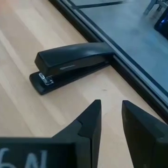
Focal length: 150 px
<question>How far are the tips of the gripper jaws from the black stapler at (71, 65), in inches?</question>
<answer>5.0 inches</answer>
